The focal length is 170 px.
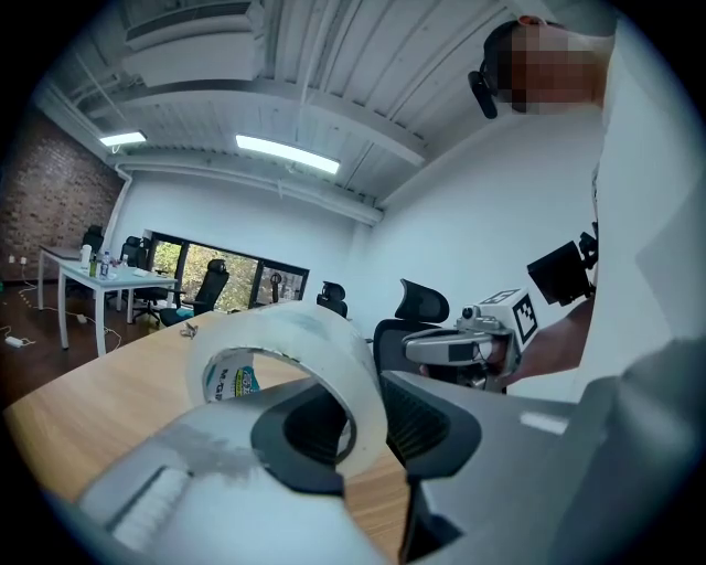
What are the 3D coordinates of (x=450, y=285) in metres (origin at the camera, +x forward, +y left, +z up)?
(1.183, -0.732, -0.007)

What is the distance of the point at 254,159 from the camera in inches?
83.13

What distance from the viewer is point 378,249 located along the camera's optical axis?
2.394m

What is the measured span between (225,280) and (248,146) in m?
1.496

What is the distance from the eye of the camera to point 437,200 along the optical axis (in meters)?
1.444

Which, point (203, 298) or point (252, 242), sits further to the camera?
point (252, 242)

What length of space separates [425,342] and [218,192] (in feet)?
11.923

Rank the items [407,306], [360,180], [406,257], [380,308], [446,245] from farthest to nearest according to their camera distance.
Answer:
[360,180] → [380,308] → [406,257] → [446,245] → [407,306]

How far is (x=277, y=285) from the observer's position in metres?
2.198

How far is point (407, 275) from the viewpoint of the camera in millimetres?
1684

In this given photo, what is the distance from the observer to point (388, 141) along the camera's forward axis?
1.393 meters

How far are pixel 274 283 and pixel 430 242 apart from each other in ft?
6.629

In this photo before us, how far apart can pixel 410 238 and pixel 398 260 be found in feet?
0.940

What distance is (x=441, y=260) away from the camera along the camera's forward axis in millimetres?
1308

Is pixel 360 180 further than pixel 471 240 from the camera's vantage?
Yes

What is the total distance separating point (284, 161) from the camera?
7.131 feet

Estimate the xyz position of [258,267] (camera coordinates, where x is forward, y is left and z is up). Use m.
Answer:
(2.680, 1.709, 0.297)
